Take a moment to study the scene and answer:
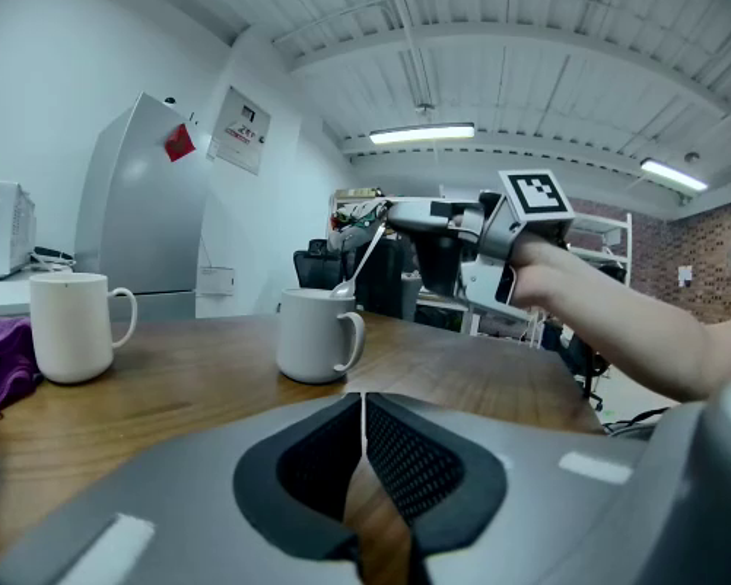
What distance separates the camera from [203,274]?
132.6 cm

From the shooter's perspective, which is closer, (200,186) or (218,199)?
(200,186)

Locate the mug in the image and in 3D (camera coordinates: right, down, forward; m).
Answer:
(317, 334), at (-0.050, 0.044, 0.223)

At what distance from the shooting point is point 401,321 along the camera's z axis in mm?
651

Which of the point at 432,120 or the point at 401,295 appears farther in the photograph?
the point at 432,120

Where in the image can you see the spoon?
[365, 253]

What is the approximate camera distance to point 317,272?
184.9 cm

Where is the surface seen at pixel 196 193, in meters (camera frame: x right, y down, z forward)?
(-0.865, -0.502, 0.912)

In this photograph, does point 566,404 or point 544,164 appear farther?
point 544,164

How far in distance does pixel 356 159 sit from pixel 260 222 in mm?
2556

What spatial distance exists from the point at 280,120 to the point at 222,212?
3.578ft

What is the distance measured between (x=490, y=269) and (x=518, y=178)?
0.095m

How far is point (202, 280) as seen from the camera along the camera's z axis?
4.322 ft

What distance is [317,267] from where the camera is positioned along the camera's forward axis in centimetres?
182.6

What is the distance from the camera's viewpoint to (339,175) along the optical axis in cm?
312.3

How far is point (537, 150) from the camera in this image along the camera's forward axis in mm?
2187

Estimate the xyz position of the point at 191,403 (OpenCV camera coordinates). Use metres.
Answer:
(-0.156, 0.099, 0.156)

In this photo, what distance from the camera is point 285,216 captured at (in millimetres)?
2177

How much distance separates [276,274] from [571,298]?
7.119 feet
